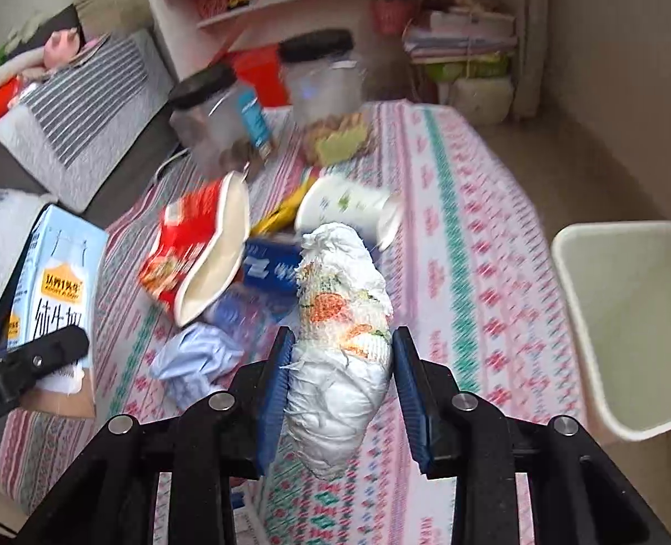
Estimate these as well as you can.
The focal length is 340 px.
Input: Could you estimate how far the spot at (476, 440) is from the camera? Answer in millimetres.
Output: Roughly 62 mm.
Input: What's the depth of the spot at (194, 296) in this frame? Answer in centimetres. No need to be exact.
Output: 26 cm from the camera.
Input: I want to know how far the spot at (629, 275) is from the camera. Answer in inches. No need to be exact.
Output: It's 12 in away.
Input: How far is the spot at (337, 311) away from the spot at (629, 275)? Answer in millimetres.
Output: Estimated: 429 mm.
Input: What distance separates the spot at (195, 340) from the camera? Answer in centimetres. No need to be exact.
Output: Roughly 22 cm from the viewpoint.
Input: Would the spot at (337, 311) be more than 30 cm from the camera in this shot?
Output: No
